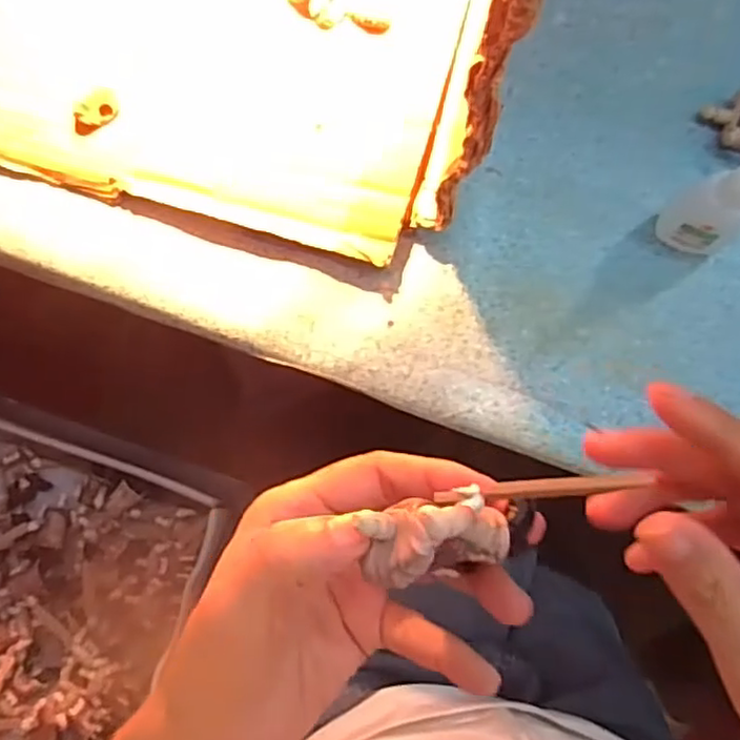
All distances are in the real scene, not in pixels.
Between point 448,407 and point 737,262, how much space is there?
0.163 meters

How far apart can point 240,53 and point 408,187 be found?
4.44 inches

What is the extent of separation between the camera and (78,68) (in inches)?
13.58

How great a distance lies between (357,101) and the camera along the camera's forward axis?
342 mm

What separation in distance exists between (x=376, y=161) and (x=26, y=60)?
0.185 meters

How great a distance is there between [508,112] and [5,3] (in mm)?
262

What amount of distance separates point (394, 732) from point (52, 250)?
34.8cm

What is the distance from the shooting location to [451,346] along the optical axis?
13.19 inches

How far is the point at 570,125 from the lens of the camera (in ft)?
1.153

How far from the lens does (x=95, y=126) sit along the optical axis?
0.343 meters

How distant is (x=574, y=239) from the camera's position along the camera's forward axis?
346mm

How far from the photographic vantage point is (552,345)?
13.31 inches

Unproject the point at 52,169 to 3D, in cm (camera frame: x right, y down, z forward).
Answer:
(-16.1, -10.2, 34.7)

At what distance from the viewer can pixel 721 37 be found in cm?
35.7

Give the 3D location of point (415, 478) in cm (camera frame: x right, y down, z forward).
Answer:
(1.5, 3.5, 22.0)

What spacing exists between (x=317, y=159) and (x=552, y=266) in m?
0.128

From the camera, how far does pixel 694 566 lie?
178mm

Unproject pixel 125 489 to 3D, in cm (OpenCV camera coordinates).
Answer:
(-20.9, 10.2, 58.5)
